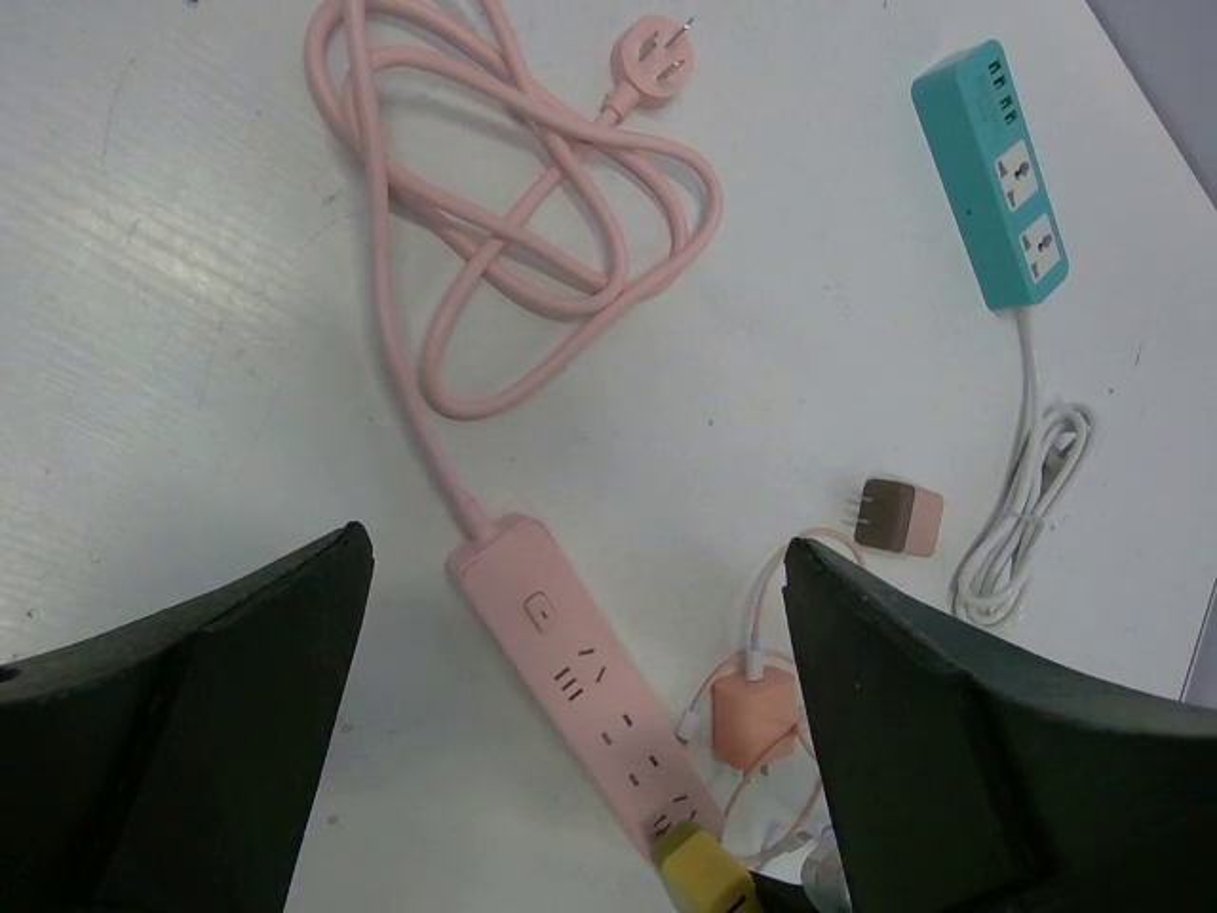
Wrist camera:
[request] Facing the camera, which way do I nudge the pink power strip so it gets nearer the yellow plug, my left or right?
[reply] left
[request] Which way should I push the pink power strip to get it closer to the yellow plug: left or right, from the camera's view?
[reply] right
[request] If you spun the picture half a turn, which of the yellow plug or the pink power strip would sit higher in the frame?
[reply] the yellow plug
